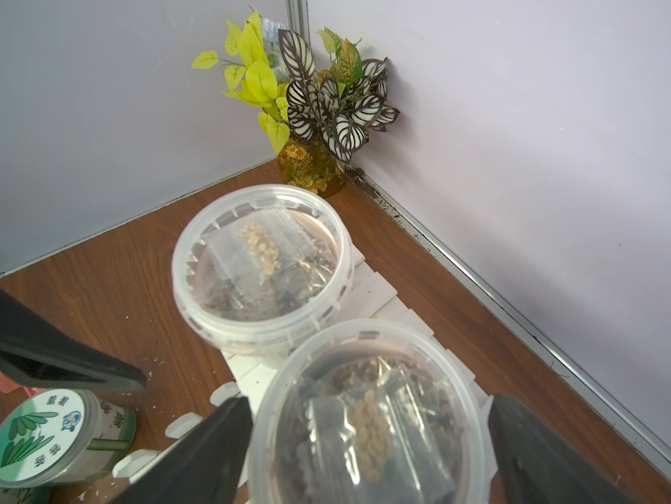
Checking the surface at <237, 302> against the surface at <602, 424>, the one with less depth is the surface at <237, 302>.
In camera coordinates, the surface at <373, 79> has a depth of 442 mm.
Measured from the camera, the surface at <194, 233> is 117 mm away.
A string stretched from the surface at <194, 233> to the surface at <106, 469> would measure 403 mm.
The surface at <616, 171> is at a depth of 271 mm.
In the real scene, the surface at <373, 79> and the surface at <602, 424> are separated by 584 mm, point to point.
